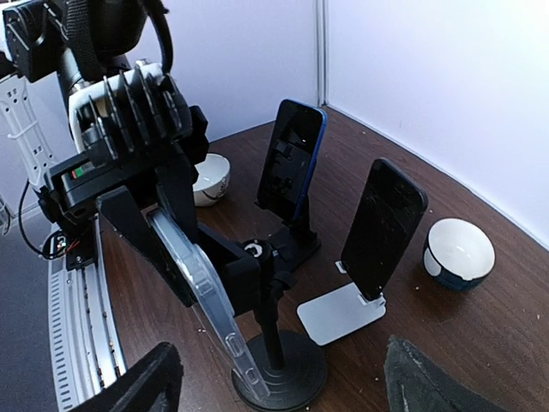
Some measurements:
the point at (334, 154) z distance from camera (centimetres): 65.6
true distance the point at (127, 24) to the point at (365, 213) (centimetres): 25.8
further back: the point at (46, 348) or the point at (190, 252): point at (46, 348)
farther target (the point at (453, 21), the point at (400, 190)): point at (453, 21)
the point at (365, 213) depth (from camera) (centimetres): 28.4
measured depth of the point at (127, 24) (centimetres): 12.3
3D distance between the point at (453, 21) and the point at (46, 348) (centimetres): 94.3
